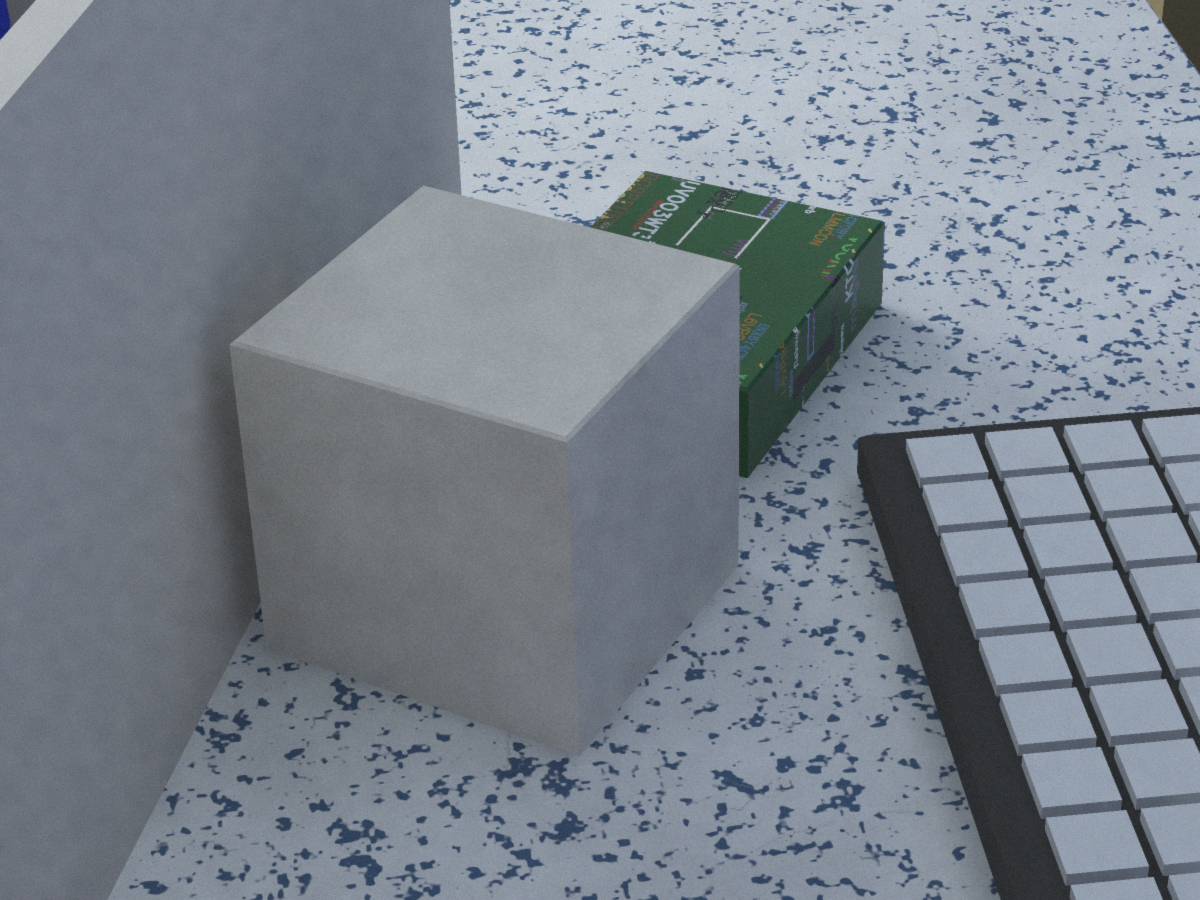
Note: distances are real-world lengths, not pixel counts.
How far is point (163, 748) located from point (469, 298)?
0.114 metres

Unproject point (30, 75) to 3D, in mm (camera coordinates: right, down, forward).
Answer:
(-98, -64, 461)

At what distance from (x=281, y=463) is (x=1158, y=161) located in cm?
32.3

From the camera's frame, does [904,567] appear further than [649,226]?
No

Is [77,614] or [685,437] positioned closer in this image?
[77,614]

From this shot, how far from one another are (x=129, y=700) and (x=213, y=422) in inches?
2.62

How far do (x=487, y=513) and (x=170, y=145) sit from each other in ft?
0.317

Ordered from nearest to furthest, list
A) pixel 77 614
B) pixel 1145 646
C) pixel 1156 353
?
1. pixel 77 614
2. pixel 1145 646
3. pixel 1156 353

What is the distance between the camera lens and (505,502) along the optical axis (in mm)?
540

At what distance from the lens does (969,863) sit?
54.0 cm

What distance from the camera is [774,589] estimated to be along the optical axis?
61.6cm

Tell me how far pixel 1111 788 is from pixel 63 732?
0.204 meters

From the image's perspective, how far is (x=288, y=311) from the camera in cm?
56.5

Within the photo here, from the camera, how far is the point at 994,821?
1.742 feet

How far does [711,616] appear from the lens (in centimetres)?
60.8

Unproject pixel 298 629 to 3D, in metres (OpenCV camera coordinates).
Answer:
(-0.066, 0.039, 0.593)

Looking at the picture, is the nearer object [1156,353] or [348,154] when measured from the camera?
[348,154]

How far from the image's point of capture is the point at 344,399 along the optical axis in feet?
1.797

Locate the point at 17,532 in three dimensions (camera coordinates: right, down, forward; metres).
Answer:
(-0.103, 0.015, 0.475)

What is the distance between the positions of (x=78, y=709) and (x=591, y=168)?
0.317 metres

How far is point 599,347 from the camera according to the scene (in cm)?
55.0

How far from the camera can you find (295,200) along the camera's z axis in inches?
24.16

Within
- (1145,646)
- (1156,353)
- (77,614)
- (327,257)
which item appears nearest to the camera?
(77,614)
